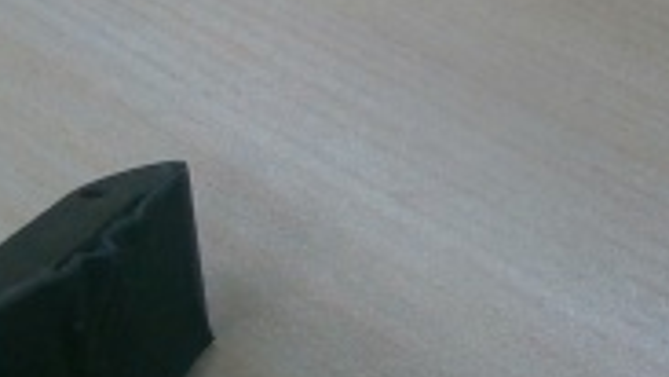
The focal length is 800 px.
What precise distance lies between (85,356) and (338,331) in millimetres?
37

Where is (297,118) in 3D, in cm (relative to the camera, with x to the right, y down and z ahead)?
(-0.5, -1.0, 11.5)

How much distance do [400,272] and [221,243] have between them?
24 millimetres

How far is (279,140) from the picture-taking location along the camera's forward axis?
0.114 meters

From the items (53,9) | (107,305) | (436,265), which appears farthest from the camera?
(53,9)

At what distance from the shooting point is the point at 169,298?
0.270 ft

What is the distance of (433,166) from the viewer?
108 mm

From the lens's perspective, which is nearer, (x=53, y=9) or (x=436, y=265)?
(x=436, y=265)

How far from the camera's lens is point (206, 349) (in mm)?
104

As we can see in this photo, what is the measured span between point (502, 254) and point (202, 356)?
1.54 inches

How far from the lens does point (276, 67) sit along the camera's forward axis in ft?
0.390

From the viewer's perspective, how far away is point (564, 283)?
0.323 feet

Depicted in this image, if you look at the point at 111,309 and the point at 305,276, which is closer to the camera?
the point at 111,309

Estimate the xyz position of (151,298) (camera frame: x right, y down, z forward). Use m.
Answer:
(-0.016, 0.010, 0.079)

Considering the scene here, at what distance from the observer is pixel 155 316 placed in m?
0.080

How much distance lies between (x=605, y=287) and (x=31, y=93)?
86mm

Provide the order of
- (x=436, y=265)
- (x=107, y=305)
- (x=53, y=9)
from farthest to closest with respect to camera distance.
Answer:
(x=53, y=9) → (x=436, y=265) → (x=107, y=305)

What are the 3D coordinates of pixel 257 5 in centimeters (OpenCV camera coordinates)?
(-1.1, -2.8, 12.4)

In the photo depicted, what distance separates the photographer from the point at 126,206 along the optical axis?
77mm

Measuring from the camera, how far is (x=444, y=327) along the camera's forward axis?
0.100 metres

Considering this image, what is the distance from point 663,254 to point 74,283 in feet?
0.224

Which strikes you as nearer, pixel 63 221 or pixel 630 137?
pixel 63 221
